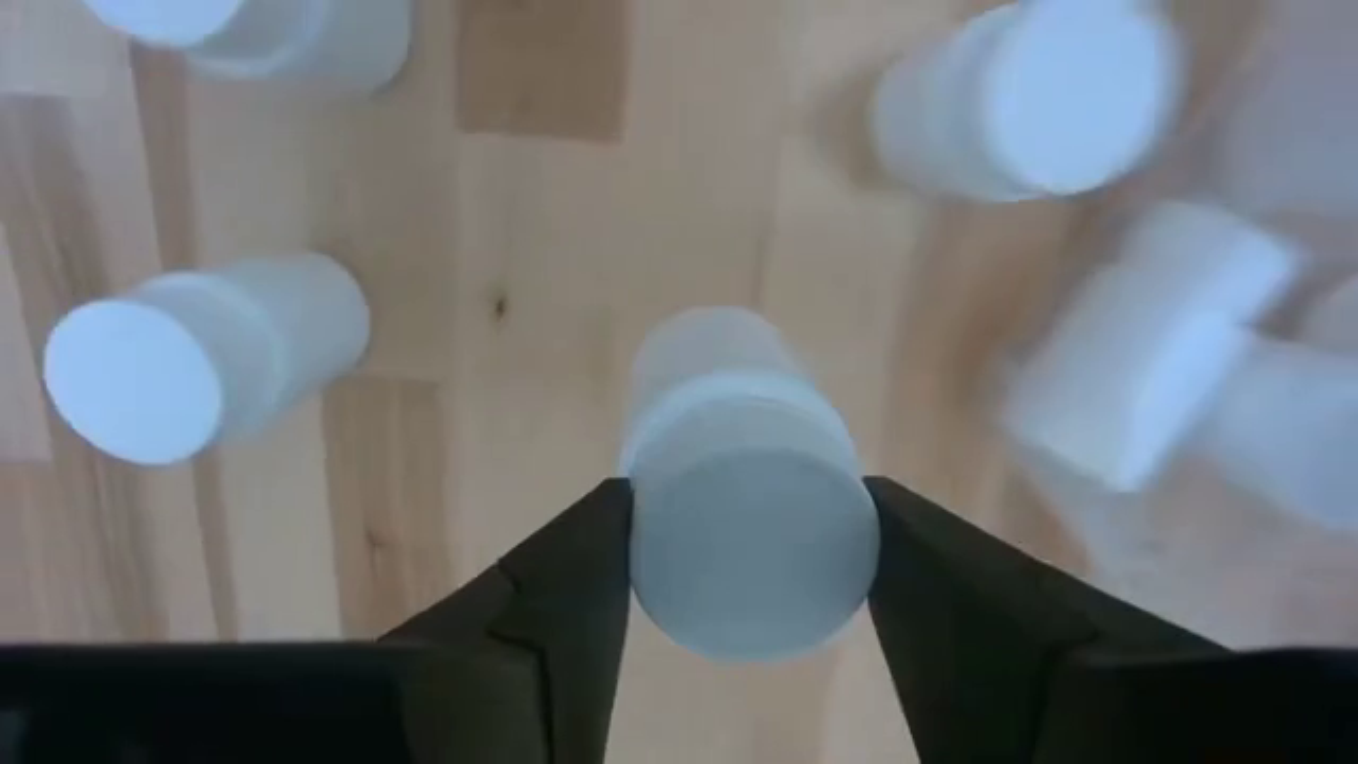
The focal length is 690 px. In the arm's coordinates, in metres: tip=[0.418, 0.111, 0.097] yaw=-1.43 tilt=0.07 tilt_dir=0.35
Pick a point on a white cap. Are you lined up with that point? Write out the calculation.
White cap: pixel (130, 370)
Spot straight below the gripper: (749, 504)
Error right in the picture ≈ -0.123 m
Error up in the picture ≈ 0.012 m
Picture right, in the arm's axes = (cos(yaw), sin(yaw)) = (cos(-1.43), sin(-1.43)) = (0.140, -0.990)
Picture up, in the arm's axes = (-sin(yaw), cos(yaw)) = (0.990, 0.140)
Move = error right × picture right + error up × picture up = -0.123 × (0.140, -0.990) + 0.012 × (0.990, 0.140) = (-0.005, 0.123) m
New position = tip + move = (0.418, 0.111) + (-0.005, 0.123) = (0.413, 0.234) m
Distance to move = √((-0.005)² + 0.123²) = 0.123 m
Lined up (within 0.02 m)? 0.123 ≥ 0.02, so no
